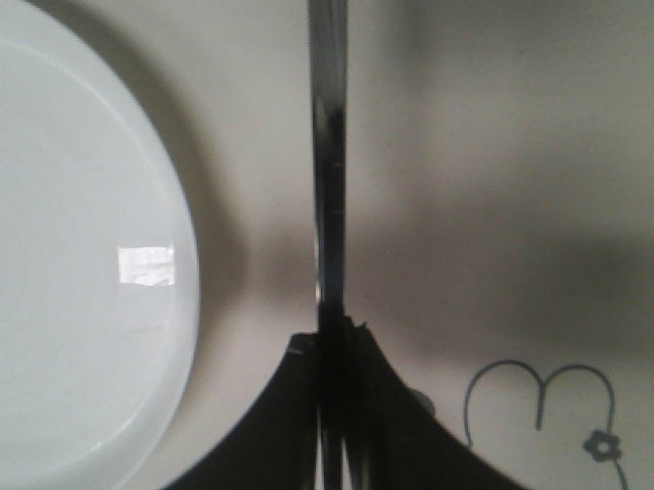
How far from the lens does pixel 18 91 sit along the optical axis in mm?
168

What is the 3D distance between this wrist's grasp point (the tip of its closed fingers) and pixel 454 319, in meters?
0.065

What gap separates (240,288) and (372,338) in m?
0.070

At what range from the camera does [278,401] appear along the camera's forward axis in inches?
3.28

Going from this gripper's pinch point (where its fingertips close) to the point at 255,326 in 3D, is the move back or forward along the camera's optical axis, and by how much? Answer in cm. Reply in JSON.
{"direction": "forward", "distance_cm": 5.8}

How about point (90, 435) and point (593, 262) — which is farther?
point (90, 435)

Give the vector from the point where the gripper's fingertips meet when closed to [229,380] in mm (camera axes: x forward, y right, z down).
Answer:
(61, -36, 20)

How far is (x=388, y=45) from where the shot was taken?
0.520 feet

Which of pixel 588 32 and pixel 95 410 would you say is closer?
pixel 588 32

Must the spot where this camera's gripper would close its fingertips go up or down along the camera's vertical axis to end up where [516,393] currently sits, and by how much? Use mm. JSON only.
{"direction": "down", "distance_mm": 22}

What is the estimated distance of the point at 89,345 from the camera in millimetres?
178

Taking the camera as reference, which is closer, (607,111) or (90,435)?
(607,111)

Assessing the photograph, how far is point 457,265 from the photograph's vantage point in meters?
0.166

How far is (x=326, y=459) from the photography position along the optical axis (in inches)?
3.49

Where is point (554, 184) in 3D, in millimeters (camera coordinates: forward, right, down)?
(159, 73, -15)

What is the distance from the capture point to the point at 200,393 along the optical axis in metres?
0.179

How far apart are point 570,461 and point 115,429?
157 mm

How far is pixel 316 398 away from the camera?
0.084m

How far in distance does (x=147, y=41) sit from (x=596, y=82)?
141 millimetres

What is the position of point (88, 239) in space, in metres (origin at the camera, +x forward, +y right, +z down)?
(0.173, -0.081, 0.002)

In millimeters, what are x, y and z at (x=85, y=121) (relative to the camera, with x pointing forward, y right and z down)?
(165, -78, -36)

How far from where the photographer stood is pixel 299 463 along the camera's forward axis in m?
0.068

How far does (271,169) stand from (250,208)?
1.5 centimetres

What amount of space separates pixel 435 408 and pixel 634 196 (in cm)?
9.3

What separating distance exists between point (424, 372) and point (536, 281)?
48 mm
